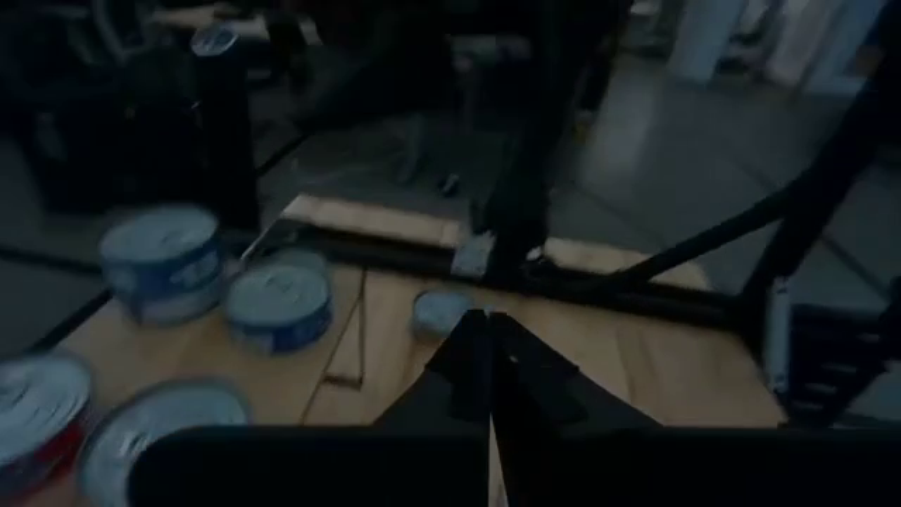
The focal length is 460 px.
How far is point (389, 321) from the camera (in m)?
0.61
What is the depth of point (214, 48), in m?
1.29
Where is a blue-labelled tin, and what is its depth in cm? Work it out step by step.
Location: (279, 296)
Edges: (225, 307), (330, 307)
Span in pixels = 330 - 225 = 105 px
True span ≈ 7.8 cm
Distance = focal length · true span / span in pixels = 460 · 7.8 / 105 = 34.2 cm
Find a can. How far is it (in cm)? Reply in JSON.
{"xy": [161, 255], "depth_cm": 33.6}
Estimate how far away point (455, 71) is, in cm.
25.5
